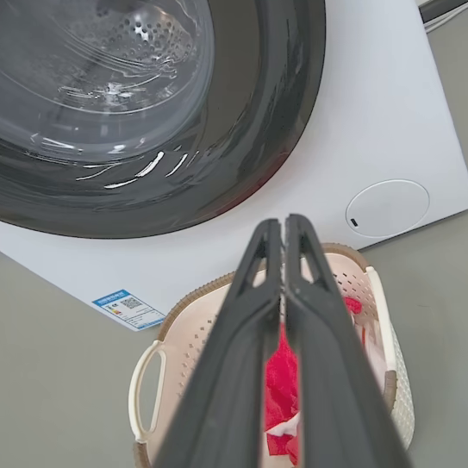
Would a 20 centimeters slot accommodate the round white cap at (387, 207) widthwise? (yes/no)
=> yes
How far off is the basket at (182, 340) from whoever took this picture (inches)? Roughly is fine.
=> About 22 inches.
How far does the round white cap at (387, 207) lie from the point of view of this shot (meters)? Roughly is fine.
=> I'd say 0.59 meters.
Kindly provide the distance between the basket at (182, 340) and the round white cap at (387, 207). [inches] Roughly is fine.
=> Estimated: 13 inches.
